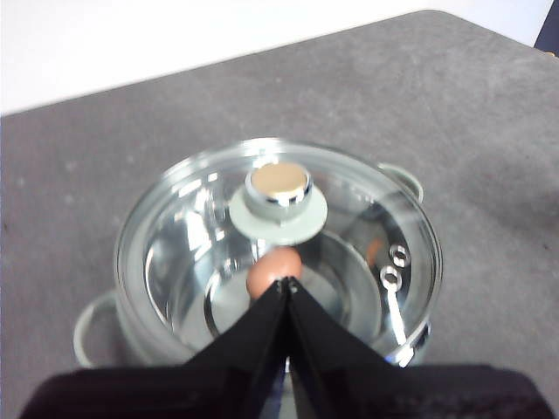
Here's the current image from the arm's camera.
I need to know if pixel x=362, y=216 is closer than 300 mm to the camera. Write 1 for yes and 0 for no.
0
How far away does the brown egg sit from the point where this was shot (millimeters)? Just the number.
293
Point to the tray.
not found
distance from pixel x=477, y=103 to the lid at x=349, y=218 (millimeters)? Just the number.
459
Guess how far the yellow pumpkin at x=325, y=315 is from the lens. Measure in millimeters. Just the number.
yellow pumpkin not found
